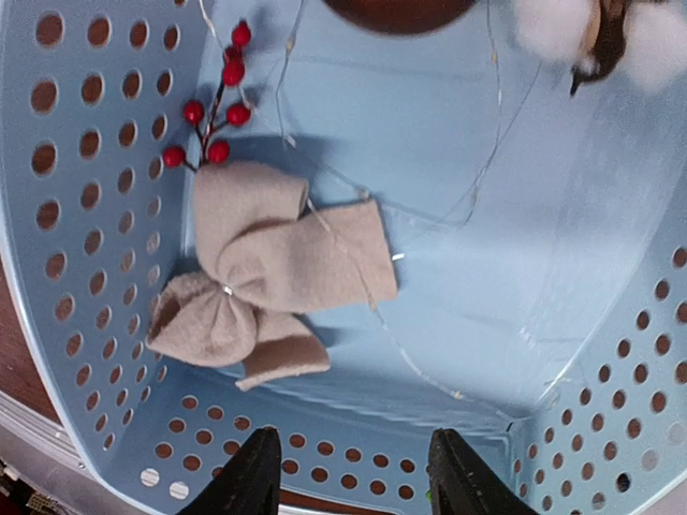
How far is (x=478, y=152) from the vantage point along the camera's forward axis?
0.12 m

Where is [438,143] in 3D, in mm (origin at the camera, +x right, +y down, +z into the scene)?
(30, -37, 116)

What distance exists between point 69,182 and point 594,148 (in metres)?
0.17

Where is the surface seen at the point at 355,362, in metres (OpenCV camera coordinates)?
(0.003, 0.050, 0.164)

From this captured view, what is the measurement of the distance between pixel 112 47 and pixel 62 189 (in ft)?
0.13

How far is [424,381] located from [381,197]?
0.302ft

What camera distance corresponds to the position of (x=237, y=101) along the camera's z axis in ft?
0.38

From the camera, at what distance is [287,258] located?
0.13 meters

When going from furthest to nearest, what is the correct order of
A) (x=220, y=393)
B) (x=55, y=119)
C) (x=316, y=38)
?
(x=220, y=393) → (x=316, y=38) → (x=55, y=119)

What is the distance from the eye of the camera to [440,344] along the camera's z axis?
0.15m

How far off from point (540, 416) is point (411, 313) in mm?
96

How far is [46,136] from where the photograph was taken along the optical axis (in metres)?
0.06

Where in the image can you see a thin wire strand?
(474, 193)

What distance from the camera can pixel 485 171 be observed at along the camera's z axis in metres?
0.12

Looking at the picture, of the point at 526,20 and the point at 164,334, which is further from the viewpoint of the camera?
the point at 164,334

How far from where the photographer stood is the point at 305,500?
140 millimetres

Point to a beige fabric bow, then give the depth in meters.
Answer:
(257, 279), 0.133 meters

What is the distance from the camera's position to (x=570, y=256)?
0.13 meters

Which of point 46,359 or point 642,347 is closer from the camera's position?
point 46,359
